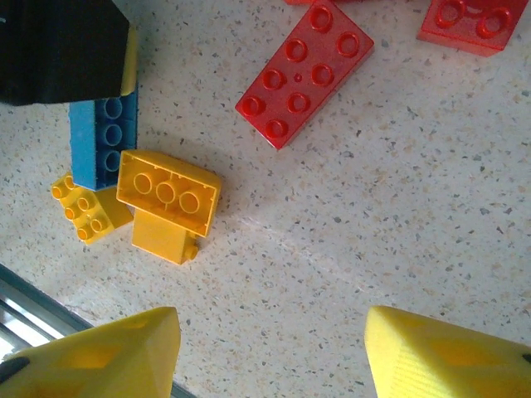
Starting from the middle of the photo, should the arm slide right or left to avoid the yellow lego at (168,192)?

right

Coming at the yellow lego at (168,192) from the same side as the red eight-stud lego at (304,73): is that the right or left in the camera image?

right

